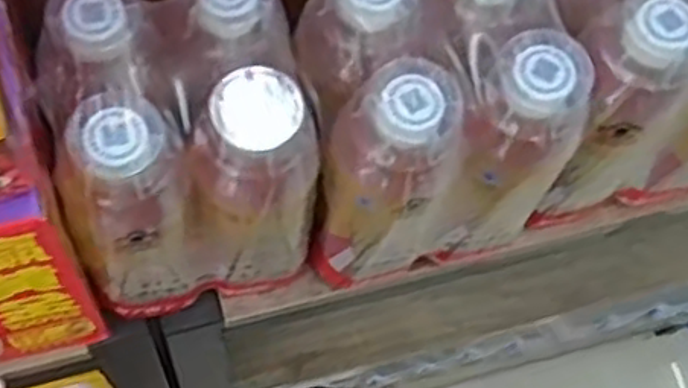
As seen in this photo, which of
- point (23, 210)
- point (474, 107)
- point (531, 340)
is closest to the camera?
point (23, 210)

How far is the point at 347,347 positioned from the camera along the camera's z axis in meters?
0.94

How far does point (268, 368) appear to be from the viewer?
92.9 cm

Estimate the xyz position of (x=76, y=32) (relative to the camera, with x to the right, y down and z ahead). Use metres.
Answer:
(-0.125, -0.075, 0.415)

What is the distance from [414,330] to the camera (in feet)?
3.12

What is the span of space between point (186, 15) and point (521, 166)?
185 millimetres

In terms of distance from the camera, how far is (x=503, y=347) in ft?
4.07

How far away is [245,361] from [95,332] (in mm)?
408

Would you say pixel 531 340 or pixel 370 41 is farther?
pixel 531 340

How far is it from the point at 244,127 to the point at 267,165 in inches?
0.80

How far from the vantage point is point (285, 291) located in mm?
573

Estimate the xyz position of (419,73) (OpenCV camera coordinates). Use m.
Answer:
(0.033, -0.054, 0.423)

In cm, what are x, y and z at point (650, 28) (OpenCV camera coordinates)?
(14.4, -7.7, 45.3)

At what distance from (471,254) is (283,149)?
19.9 centimetres

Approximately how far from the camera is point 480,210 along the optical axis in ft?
1.66

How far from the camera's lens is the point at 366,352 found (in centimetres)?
94.8

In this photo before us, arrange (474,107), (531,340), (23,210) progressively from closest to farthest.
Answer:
(23,210) < (474,107) < (531,340)

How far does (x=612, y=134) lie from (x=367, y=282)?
172 millimetres

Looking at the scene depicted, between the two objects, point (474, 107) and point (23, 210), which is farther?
point (474, 107)

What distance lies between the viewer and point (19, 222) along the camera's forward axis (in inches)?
14.18

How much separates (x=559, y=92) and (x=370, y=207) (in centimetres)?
10.5

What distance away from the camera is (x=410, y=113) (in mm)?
419

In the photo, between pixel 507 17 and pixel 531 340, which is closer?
pixel 507 17
